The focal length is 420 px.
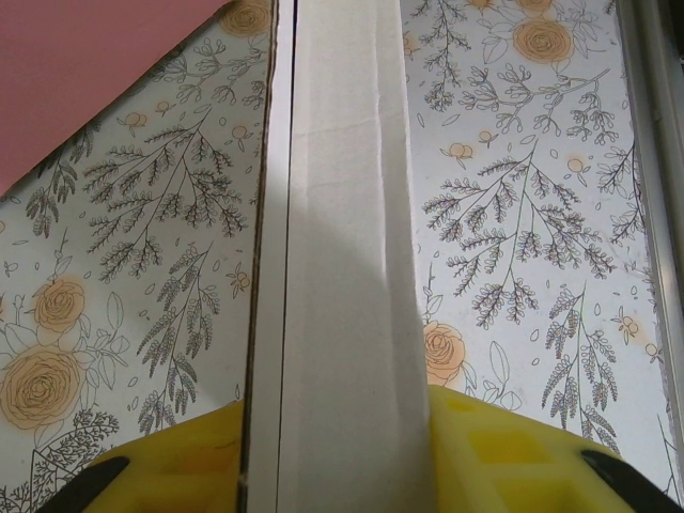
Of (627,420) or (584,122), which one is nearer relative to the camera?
(627,420)

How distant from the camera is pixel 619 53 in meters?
0.273

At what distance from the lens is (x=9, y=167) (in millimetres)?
237

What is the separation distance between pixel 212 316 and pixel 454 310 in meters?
0.126

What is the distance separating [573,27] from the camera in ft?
0.924

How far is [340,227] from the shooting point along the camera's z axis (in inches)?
3.40

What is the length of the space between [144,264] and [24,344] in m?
0.071

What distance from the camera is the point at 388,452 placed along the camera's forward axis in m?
0.074

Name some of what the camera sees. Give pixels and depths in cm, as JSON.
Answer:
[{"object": "box", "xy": [342, 268], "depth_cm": 8.4}]

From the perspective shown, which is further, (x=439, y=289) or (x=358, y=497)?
(x=439, y=289)

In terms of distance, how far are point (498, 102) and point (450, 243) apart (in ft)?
0.338

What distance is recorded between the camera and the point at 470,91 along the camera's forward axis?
26.4cm

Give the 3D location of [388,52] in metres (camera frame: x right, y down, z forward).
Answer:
(0.011, -0.050, 0.102)

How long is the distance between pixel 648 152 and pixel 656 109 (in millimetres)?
34

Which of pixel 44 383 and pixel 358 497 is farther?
pixel 44 383

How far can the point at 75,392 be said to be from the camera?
0.205 m

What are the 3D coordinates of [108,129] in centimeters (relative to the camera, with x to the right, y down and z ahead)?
(-14.8, -8.0, 25.8)

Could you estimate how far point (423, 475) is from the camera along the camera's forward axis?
0.074 meters
